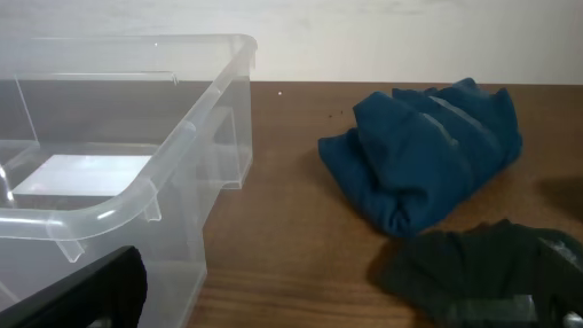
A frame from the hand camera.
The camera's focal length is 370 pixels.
Verify: width of the blue garment seen at <434, 138> > 5 centimeters? Answer yes or no.
Yes
What's the distance to the blue garment seen at <434, 138> from the camera position? Answer in a sentence.
Its depth is about 31 centimeters.
Work out how far the black garment seen at <452, 267> is from the camera's viewpoint. Tell me briefly.
26 centimeters.
